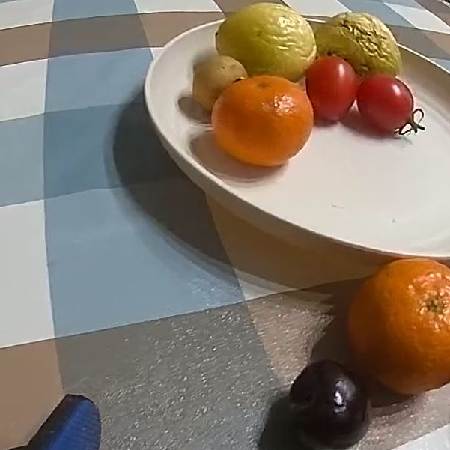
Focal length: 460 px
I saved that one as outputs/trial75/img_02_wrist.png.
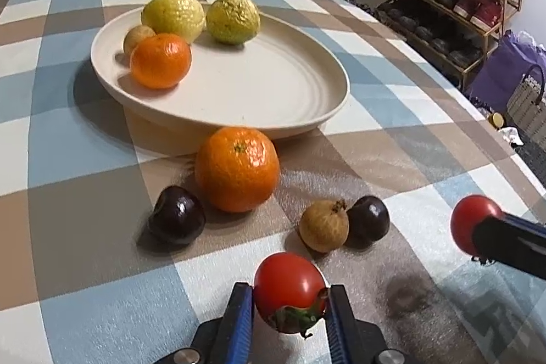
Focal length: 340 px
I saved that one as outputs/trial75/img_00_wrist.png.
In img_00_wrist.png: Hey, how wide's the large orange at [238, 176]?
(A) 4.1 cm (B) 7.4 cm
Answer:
A
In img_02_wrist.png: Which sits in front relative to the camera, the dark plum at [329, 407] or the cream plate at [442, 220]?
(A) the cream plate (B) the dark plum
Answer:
B
